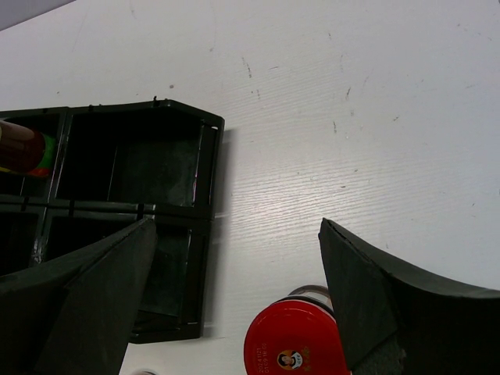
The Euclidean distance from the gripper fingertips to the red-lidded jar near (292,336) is 8.6 cm.
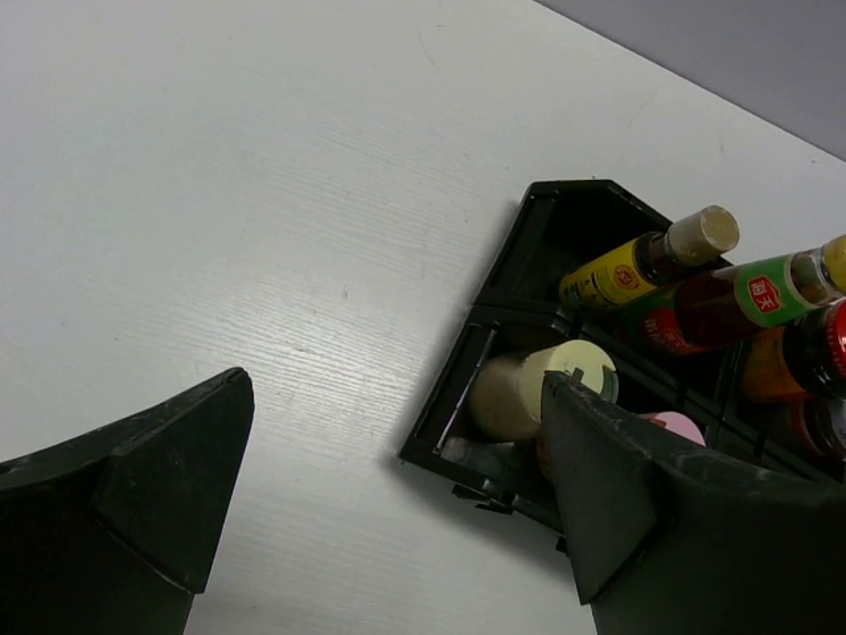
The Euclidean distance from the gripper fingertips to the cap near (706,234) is 22.7 cm.
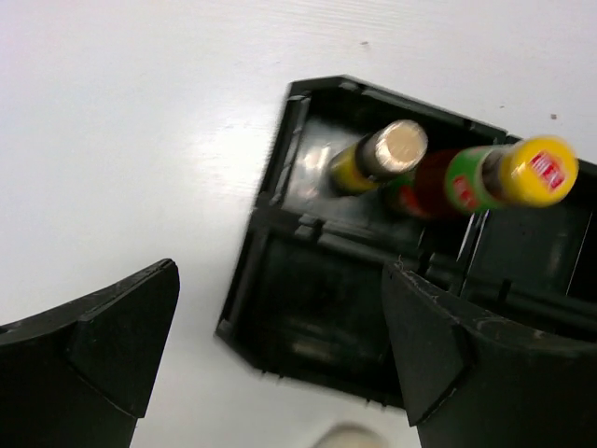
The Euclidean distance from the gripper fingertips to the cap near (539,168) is 13.3 cm.
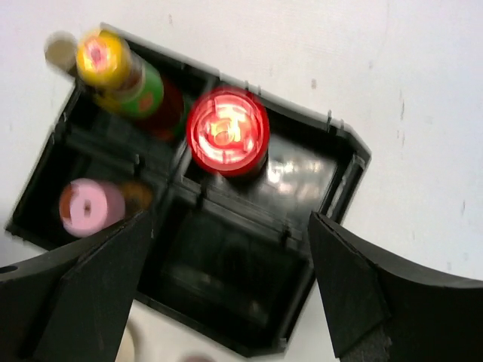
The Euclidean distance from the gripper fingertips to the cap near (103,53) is 13.4 cm.
